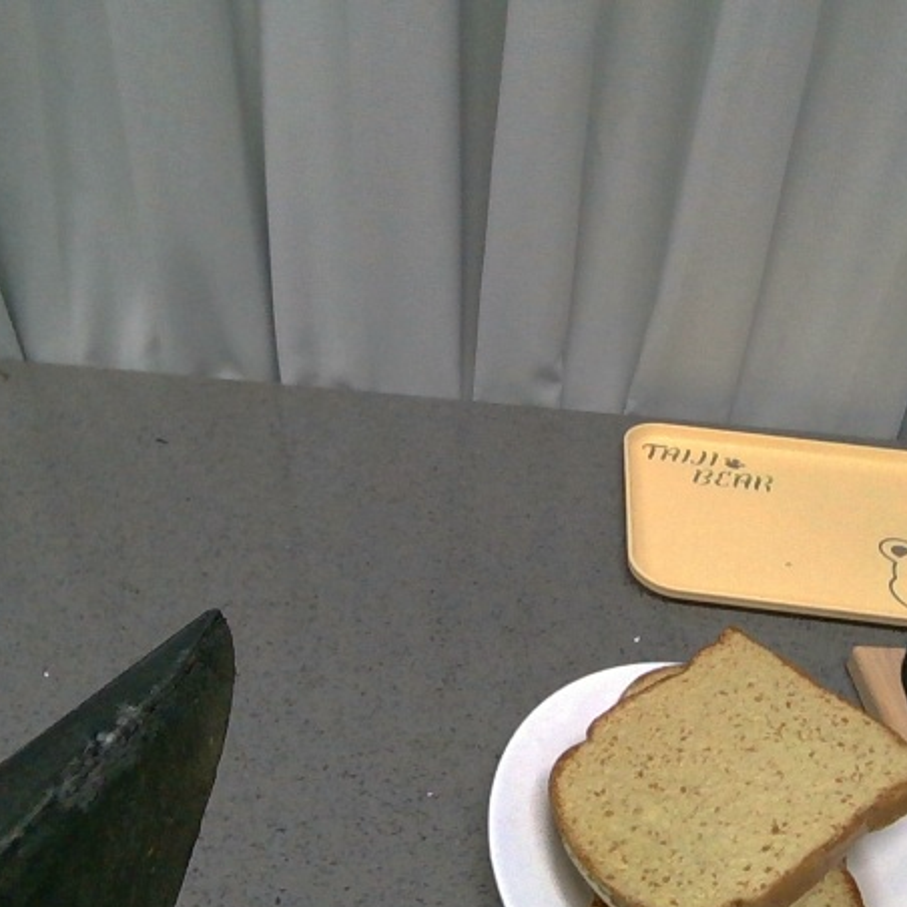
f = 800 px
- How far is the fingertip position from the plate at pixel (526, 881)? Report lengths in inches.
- The fingertips are 11 in from the plate at pixel (526, 881).
